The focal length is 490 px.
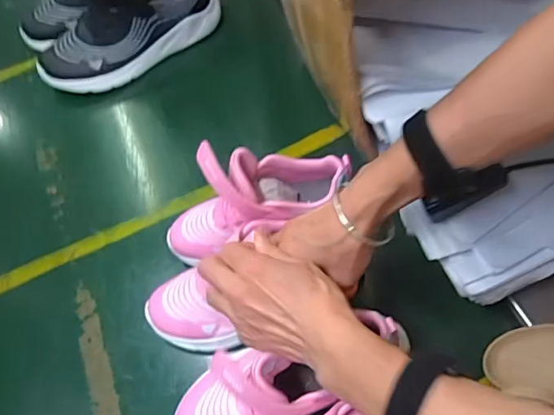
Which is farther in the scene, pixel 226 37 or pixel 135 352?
pixel 226 37

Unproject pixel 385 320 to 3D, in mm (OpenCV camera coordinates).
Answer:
(89, 92, 389)

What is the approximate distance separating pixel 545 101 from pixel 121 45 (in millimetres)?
571

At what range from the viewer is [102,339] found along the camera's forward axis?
0.528 m

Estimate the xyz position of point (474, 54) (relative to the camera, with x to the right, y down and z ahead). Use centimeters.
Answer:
(16.0, -12.2, 38.6)

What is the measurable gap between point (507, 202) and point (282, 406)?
254 millimetres

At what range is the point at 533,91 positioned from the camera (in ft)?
0.921

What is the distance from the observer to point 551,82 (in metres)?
0.274

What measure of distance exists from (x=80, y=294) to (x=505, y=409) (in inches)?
18.09

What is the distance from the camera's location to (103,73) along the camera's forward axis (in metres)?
0.710

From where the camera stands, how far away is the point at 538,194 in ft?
1.356

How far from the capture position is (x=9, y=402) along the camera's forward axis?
71.3 cm

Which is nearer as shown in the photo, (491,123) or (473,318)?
(491,123)

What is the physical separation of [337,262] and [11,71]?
0.626 meters

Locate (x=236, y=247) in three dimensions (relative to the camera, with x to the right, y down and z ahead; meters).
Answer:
(-0.030, 0.032, 0.391)

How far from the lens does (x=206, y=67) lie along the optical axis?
736mm

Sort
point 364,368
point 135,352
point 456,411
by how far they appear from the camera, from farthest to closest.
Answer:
point 135,352 > point 364,368 > point 456,411

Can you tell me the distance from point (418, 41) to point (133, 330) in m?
0.396

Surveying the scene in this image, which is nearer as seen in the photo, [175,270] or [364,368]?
[364,368]

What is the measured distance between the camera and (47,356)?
748 millimetres

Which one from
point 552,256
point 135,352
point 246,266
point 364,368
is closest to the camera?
point 364,368

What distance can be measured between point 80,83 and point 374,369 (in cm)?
59.1

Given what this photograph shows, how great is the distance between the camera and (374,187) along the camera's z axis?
0.348 metres
